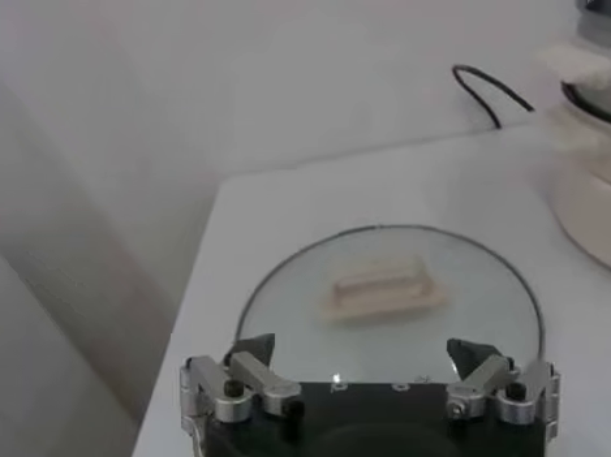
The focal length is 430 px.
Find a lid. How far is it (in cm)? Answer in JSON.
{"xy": [387, 289], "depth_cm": 38.3}
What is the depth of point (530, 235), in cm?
47.5
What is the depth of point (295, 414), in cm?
15.2
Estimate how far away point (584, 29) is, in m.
0.356
